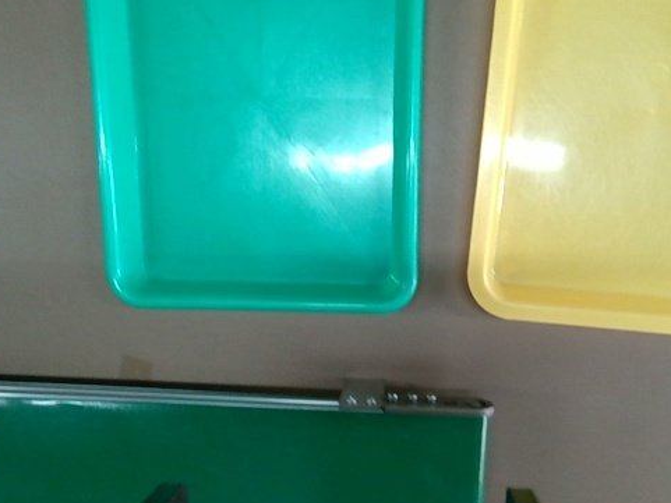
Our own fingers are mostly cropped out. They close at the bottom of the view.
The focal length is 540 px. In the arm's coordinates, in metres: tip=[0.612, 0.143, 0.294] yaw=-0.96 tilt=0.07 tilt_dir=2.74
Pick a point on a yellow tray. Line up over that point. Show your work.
Yellow tray: pixel (649, 149)
Where the gripper would land: (390, 320)
Gap right in the image ≈ 0.206 m
Gap up in the image ≈ 0.137 m
Image right, in the arm's axes = (cos(yaw), sin(yaw)) = (cos(-0.96), sin(-0.96)) = (0.574, -0.819)
Image up, in the arm's axes = (-sin(yaw), cos(yaw)) = (0.819, 0.574)
Move = gap right · image right + gap up · image up = 0.206 · (0.574, -0.819) + 0.137 · (0.819, 0.574) = (0.230, -0.090) m
Target = tip + move = (0.612, 0.143) + (0.230, -0.090) = (0.842, 0.053) m
Length of the move = √(0.230² + (-0.090)²) = 0.247 m
Already lined up (within 0.02 m)? 0.247 ≥ 0.02, so no
